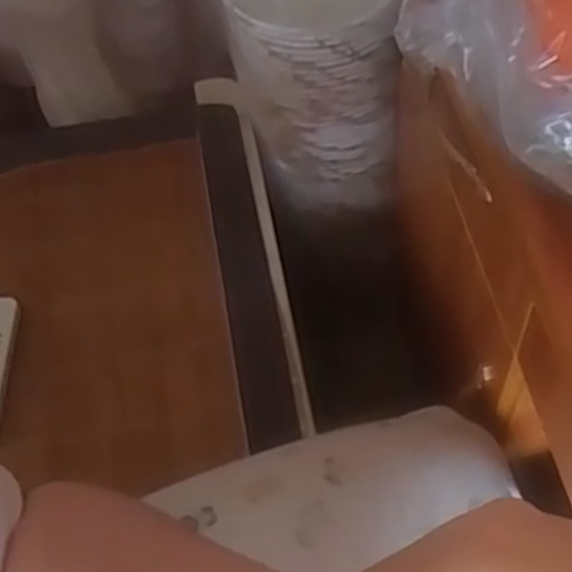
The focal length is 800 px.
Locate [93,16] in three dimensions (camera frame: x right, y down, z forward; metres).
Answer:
(-0.177, -0.255, 0.782)

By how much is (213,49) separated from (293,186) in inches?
8.32

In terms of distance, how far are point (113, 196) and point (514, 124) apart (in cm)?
53.9

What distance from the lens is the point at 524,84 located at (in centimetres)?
31.7

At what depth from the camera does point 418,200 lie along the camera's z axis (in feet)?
3.019

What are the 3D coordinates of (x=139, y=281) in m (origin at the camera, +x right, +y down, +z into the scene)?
(-0.132, -0.005, 0.773)

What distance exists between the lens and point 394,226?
97.9cm

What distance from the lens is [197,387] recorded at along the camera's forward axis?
0.723 m

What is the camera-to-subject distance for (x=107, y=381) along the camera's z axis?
2.452 ft

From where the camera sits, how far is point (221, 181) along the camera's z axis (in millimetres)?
822

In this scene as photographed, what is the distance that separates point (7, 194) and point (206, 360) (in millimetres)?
263

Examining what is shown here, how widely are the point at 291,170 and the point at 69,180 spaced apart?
0.718 ft

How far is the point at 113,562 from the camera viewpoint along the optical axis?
313mm

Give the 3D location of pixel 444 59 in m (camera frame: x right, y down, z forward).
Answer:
(0.081, -0.117, 0.398)

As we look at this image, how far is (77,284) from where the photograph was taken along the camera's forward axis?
78.5cm

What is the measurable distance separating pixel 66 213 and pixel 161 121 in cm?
14.1

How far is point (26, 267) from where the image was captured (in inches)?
31.30

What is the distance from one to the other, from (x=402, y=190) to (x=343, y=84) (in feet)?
0.658
